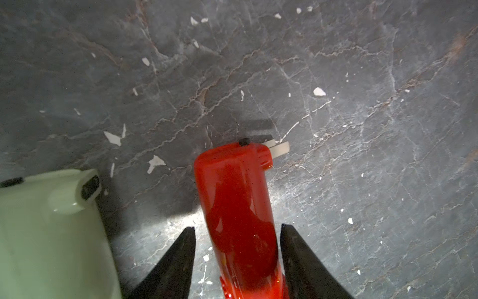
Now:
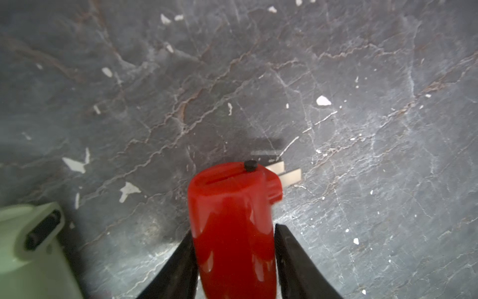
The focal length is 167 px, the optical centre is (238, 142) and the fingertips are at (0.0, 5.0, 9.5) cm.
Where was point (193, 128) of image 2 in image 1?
[212, 111]
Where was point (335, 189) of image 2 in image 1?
[330, 170]
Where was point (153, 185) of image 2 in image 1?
[176, 159]
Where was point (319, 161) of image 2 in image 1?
[316, 144]
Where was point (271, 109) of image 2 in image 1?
[276, 97]
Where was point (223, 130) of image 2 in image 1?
[236, 114]
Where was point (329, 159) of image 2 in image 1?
[325, 143]
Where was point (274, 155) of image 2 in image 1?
[278, 137]
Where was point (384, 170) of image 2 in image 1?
[373, 155]
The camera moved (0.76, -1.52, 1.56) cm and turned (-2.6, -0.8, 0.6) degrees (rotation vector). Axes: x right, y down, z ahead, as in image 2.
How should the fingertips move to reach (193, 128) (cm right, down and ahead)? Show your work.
In image 1: (212, 111)
Lens distortion: small
With the camera's turn undone = (212, 111) rotated by (2.6, 0.8, -0.6) degrees = (214, 103)
Shift in y = 103 - 128 = -25 px
Pixels from centre = 103 - 142 = -39 px
Depth = (focal length * move down - pixels from centre * move ahead) / shift = (167 * (-1.52) - (-39) * 1.56) / (-25) = (-253.84 - (-60.84)) / (-25) = -193 / (-25) = 7.7 cm
Right of the camera = (x - centre x) * depth / focal length = (193 - 238) * 7.7 / 167 = -2.1 cm
Down from the camera = (y - centre y) * depth / focal length = (128 - 142) * 7.7 / 167 = -0.6 cm
From the fingertips = (right, down, depth) - fingertips = (-2.1, -0.6, 7.7) - (0.0, 5.0, 9.5) = (-2.1, -5.6, -1.8) cm
Between the fingers? no
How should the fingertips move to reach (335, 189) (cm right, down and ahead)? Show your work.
In image 1: (330, 170)
Lens distortion: small
With the camera's turn undone = (330, 170) rotated by (2.6, 0.8, -0.6) degrees = (333, 161)
Shift in y = 161 - 189 = -28 px
Pixels from centre = 161 - 142 = 19 px
Depth = (focal length * move down - pixels from centre * move ahead) / shift = (167 * (-1.52) - 19 * 1.56) / (-28) = (-253.84 - 29.64) / (-28) = -283.48 / (-28) = 10.1 cm
Right of the camera: about 5.8 cm
Down from the camera: about 2.6 cm
From the fingertips = (right, down, depth) - fingertips = (5.8, 2.6, 10.1) - (0.0, 5.0, 9.5) = (5.8, -2.4, 0.6) cm
Between the fingers? no
